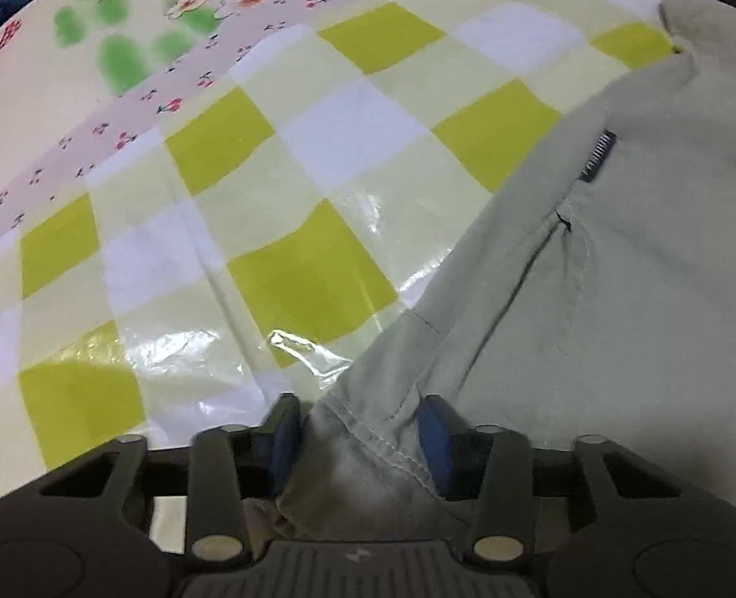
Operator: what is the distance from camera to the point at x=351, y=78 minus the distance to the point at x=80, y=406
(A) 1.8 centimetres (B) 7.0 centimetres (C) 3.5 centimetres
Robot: B
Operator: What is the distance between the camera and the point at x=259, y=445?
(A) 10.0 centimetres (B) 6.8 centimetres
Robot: A
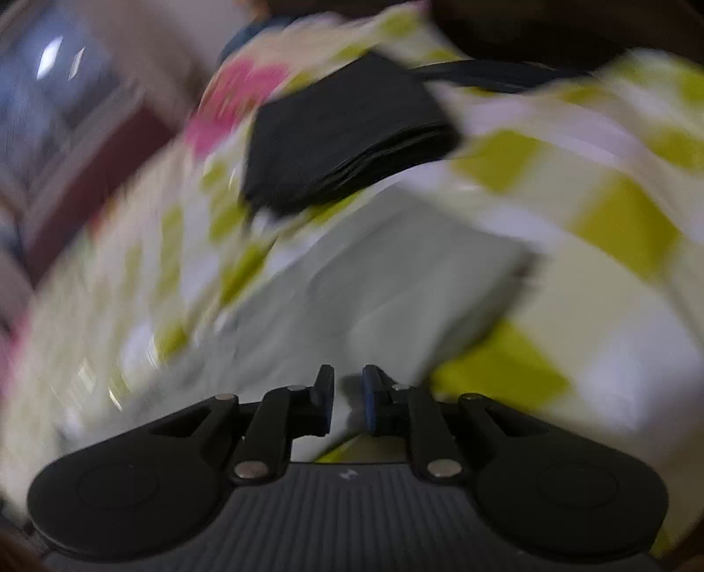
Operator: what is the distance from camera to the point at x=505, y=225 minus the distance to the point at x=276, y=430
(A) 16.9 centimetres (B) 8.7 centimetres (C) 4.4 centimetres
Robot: B
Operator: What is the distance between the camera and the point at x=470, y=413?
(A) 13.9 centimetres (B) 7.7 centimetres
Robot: B
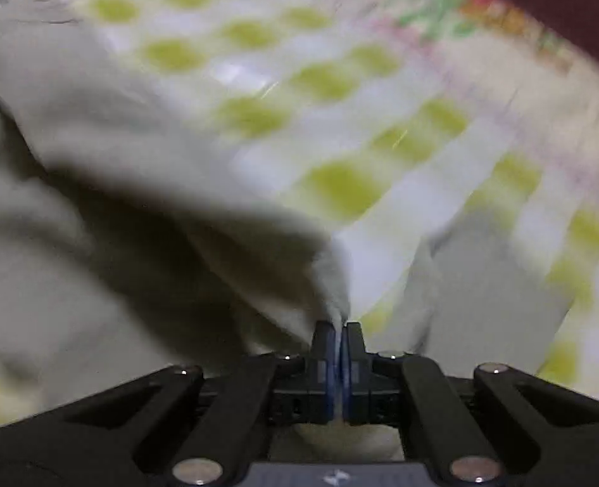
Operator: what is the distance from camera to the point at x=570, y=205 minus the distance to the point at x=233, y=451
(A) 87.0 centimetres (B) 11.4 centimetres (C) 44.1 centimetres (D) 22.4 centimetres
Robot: C
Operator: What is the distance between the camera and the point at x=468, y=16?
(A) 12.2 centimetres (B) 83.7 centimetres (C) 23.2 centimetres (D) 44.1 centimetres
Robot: B
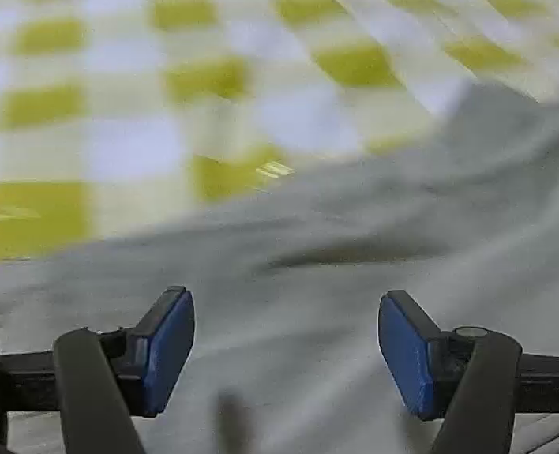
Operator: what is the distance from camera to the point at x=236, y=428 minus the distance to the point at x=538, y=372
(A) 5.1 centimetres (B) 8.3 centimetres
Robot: B
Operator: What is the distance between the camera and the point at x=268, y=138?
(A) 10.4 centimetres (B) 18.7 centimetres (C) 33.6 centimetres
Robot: C
